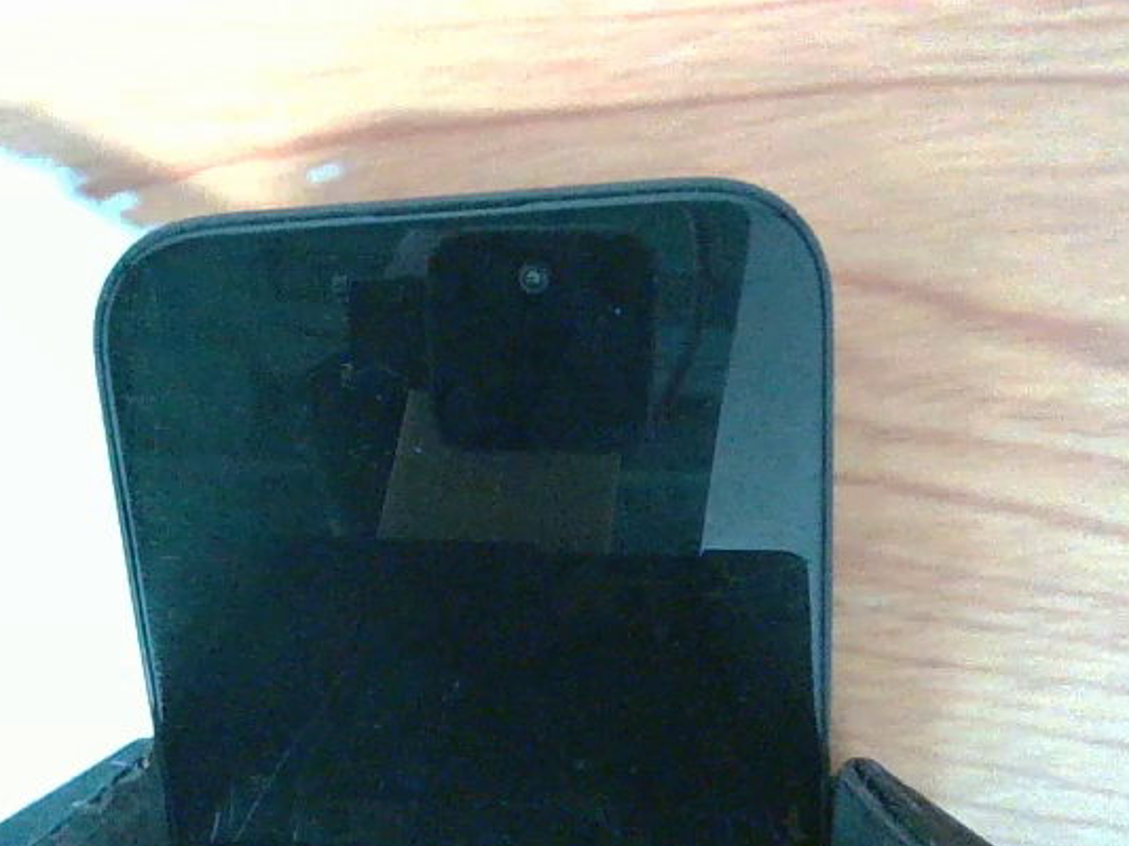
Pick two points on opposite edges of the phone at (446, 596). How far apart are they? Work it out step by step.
Real size ≈ 6.8 cm
Edges: (136, 596), (825, 596)
Size in the image = 825 - 136 = 689 px
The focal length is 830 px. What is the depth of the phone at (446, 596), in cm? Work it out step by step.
Distance = focal length · real size / size in the image = 830 · 6.8 / 689 = 8.2 cm
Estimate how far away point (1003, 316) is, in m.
0.08
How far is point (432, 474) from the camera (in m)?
0.08
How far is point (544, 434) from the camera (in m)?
0.08
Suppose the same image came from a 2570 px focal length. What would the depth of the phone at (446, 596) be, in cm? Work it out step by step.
Distance = focal length · real size / size in the image = 2570 · 6.8 / 689 = 25.4 cm
